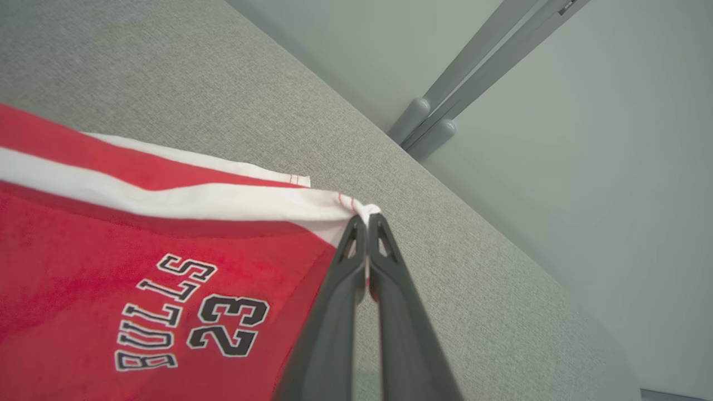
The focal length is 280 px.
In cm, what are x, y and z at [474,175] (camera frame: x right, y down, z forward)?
(25.4, -5.2, 59.0)

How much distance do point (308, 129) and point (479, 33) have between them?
31.5 centimetres

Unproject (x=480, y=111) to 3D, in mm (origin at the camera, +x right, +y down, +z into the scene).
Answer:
(219, -155, 481)

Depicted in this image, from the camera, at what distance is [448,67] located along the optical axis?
453 mm

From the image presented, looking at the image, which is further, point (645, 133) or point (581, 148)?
point (581, 148)

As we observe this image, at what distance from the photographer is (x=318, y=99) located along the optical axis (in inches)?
11.11

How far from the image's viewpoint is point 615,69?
34.1 cm

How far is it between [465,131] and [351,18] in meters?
0.290

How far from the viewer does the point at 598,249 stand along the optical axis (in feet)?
1.799

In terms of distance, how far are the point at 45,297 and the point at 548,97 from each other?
55.4cm

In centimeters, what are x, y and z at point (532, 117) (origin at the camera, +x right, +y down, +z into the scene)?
(28.6, -13.3, 44.1)

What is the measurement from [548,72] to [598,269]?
46.2 cm

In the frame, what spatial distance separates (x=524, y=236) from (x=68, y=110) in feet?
2.490

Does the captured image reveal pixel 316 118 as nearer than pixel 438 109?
Yes

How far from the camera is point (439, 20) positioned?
40.9 cm

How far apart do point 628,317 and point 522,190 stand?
0.441 metres

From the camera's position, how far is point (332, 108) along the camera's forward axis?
28.6cm

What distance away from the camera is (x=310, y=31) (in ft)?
1.766

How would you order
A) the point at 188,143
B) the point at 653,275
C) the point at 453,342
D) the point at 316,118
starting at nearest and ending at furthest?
the point at 188,143 → the point at 453,342 → the point at 316,118 → the point at 653,275

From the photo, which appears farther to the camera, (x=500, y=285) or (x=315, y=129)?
(x=500, y=285)

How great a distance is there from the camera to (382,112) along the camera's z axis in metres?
0.592

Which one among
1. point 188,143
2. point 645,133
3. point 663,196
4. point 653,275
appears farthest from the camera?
point 653,275

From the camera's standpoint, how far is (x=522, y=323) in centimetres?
28.2
